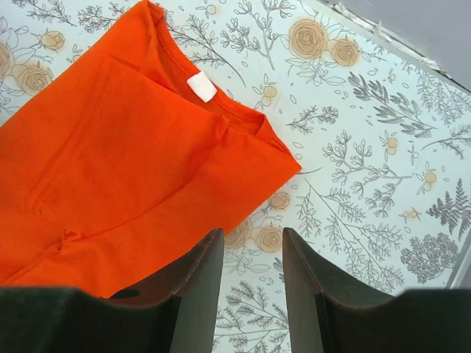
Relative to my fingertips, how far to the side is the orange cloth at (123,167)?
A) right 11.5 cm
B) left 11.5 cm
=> B
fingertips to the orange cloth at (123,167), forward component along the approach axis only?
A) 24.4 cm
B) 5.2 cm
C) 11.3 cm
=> C
